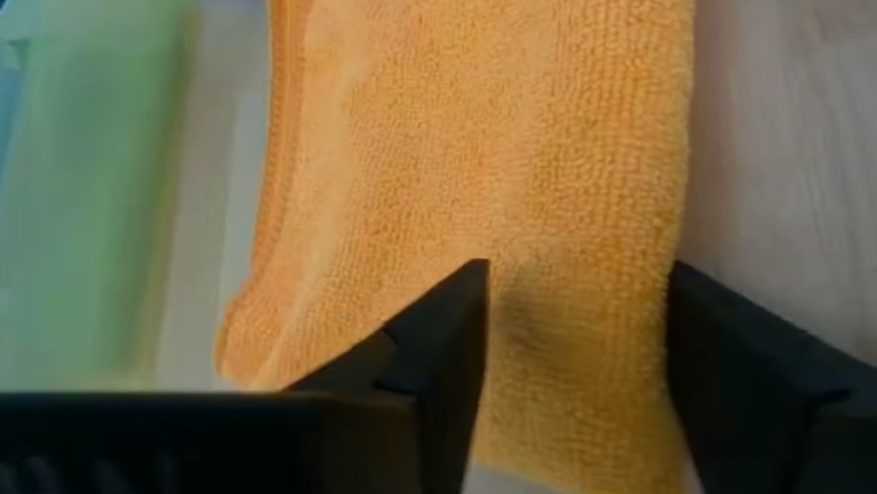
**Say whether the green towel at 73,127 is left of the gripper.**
yes

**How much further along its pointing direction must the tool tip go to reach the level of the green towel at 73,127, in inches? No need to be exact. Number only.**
7

